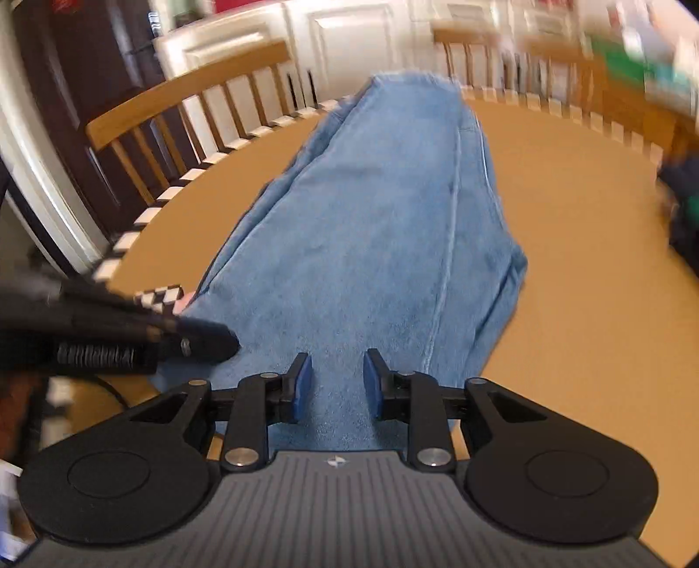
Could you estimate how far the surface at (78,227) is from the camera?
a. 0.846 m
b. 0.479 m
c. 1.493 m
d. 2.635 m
c.
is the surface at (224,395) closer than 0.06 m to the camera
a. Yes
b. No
b.
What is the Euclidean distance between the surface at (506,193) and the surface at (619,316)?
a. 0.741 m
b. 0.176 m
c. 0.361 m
b.
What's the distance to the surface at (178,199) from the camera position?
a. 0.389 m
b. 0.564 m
a.
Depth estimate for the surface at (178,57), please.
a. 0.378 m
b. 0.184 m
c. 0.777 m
c.
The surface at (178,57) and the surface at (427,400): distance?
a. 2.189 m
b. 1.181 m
b.
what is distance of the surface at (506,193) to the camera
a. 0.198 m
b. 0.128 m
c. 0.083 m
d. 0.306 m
d.
